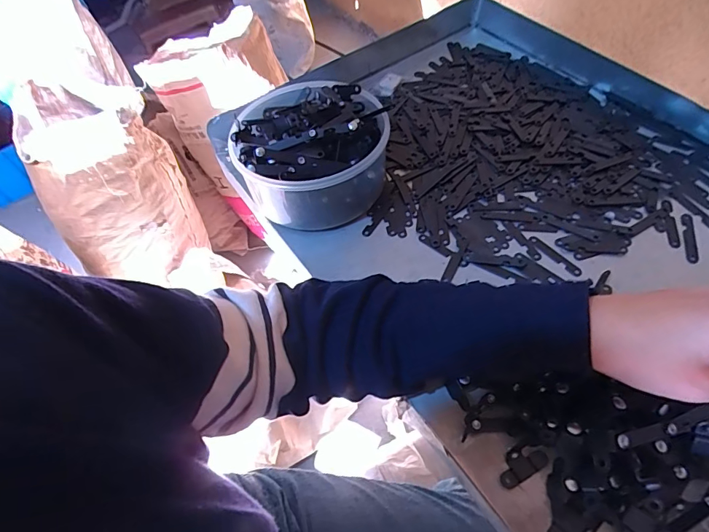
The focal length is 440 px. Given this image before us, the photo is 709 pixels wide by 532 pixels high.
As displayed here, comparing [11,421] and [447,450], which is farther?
[447,450]

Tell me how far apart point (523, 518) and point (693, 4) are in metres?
1.287

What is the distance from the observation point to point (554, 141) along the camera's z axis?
45.0cm

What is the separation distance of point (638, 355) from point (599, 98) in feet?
1.252

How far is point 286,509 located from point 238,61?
1007 mm

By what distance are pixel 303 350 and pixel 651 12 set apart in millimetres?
1357

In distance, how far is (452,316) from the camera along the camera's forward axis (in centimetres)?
28.6

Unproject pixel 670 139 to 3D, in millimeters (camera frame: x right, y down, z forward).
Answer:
(322, -129, 444)

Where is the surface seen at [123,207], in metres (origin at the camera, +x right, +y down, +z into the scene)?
(-0.536, -0.136, 1.012)

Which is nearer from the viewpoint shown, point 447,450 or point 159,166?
point 447,450

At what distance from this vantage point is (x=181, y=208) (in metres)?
1.152

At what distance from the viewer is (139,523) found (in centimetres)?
19.3

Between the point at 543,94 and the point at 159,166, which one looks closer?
the point at 543,94

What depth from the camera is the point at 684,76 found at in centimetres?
111.3

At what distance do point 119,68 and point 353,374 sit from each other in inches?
63.29

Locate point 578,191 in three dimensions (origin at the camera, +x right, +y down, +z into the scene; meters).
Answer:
(0.212, -0.071, 0.412)

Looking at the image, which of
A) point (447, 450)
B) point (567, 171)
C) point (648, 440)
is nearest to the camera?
point (648, 440)

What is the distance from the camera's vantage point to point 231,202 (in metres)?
1.434

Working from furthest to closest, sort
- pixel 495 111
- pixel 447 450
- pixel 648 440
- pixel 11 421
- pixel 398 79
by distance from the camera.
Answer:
pixel 398 79 → pixel 495 111 → pixel 447 450 → pixel 648 440 → pixel 11 421

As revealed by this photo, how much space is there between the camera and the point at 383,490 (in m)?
0.560

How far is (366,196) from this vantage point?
0.423m

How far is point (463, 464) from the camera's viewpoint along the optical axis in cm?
29.4

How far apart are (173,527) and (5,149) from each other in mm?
1969
